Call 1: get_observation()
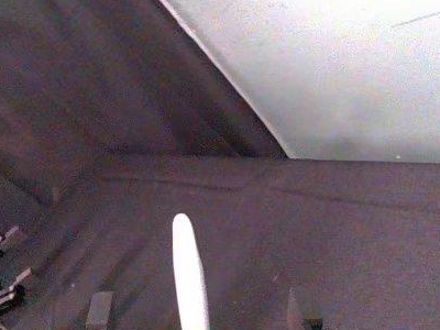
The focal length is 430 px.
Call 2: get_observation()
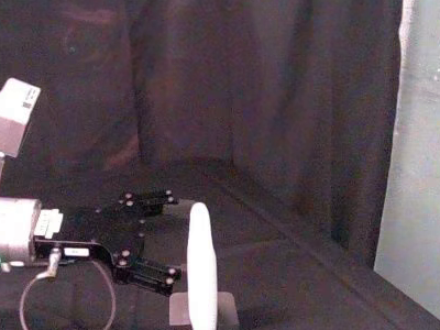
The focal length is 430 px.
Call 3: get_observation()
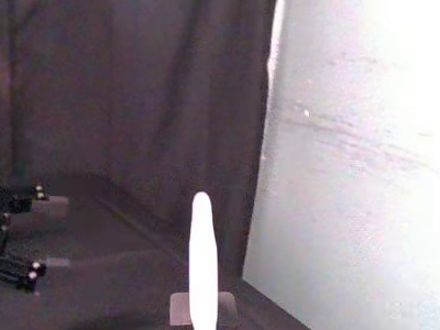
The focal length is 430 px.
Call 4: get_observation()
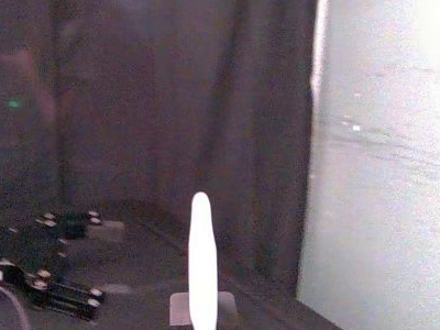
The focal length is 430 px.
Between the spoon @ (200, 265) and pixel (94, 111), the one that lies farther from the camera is pixel (94, 111).
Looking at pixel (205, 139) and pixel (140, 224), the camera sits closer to pixel (140, 224).
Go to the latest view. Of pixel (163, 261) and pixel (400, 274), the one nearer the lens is pixel (163, 261).
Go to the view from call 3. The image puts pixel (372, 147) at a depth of 29.3 inches.
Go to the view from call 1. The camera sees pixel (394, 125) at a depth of 31.1 inches.
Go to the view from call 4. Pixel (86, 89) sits 30.1 inches from the camera.
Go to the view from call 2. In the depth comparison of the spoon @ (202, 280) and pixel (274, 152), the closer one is the spoon @ (202, 280).
